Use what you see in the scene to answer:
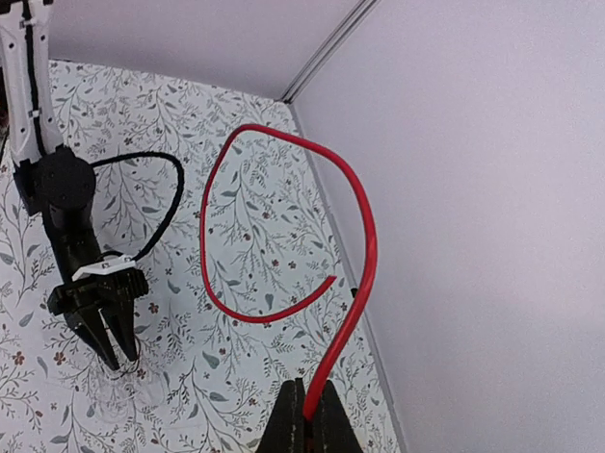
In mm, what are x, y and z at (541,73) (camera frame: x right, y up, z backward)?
(411, 263, -418)

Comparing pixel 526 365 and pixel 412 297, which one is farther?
pixel 412 297

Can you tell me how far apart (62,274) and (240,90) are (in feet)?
2.532

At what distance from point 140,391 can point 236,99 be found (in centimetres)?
71.2

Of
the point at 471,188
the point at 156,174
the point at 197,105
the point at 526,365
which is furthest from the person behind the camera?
the point at 197,105

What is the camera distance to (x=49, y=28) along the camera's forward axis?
50.3 centimetres

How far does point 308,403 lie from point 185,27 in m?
0.837

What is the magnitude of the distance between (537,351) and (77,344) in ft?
2.324

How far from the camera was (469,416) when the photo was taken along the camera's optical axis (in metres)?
0.501

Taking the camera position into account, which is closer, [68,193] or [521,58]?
[68,193]

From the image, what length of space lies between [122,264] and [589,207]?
24.04 inches

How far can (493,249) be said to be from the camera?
0.503 meters

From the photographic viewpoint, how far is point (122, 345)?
0.319 m

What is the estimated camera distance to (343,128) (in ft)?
2.624

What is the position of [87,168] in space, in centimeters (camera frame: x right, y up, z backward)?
(-21.2, 5.7, -27.2)

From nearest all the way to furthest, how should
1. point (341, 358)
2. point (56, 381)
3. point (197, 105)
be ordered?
point (56, 381) → point (341, 358) → point (197, 105)

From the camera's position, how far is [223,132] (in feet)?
2.391

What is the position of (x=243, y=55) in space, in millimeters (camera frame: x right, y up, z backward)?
(-160, 462, -795)

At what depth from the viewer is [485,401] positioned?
0.483 meters

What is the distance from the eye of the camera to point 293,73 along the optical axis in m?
0.904

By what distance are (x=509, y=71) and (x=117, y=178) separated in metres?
0.733

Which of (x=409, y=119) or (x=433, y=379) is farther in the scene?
(x=409, y=119)

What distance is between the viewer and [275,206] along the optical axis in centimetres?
71.1
